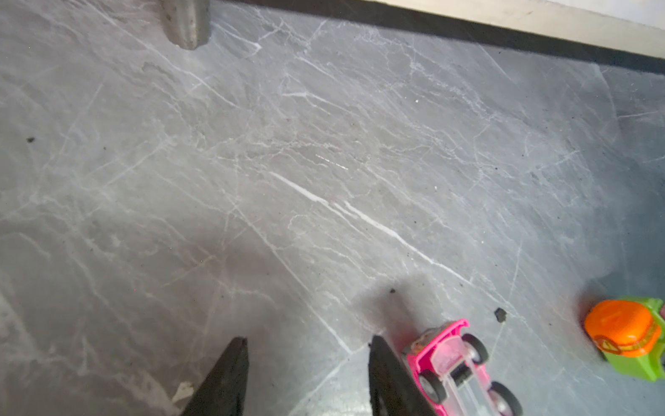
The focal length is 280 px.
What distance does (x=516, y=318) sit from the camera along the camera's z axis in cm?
17.6

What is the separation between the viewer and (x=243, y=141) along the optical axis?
13.4cm

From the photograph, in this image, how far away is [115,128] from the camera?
0.376 feet

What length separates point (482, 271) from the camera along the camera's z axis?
6.83 inches

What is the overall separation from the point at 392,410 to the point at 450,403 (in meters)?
0.058

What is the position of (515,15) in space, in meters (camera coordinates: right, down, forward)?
(0.084, -0.083, 0.133)

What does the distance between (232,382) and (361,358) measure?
3.03 inches

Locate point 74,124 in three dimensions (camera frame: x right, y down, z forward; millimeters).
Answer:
(-109, -33, 109)

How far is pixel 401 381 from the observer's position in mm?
76

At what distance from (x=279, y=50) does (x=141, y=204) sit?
0.335ft

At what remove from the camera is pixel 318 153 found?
148 millimetres

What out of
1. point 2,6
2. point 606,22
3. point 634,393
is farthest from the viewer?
point 634,393

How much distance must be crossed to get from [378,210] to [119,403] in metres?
0.133

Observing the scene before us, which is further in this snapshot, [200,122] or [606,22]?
[606,22]

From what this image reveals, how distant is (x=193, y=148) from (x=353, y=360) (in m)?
0.118

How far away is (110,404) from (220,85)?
13.1 centimetres

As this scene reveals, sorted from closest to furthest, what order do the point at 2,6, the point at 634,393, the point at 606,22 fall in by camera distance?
the point at 2,6 < the point at 606,22 < the point at 634,393

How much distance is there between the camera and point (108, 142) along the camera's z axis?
0.370ft

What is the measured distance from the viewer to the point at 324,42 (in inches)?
6.38

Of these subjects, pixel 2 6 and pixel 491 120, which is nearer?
pixel 2 6

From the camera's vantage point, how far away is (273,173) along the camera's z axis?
137 millimetres

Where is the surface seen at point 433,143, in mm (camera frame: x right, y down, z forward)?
(61, -37, 178)

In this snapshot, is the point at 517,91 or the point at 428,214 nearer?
the point at 428,214
